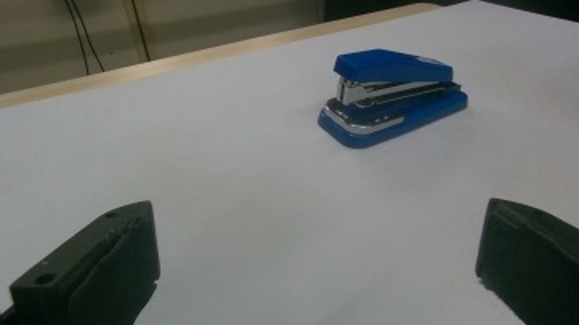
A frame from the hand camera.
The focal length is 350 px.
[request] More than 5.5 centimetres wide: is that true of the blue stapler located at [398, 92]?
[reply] yes
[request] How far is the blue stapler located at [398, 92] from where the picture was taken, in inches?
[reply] approximately 11.1 inches
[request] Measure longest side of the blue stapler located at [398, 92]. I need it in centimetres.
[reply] approximately 11.0 centimetres
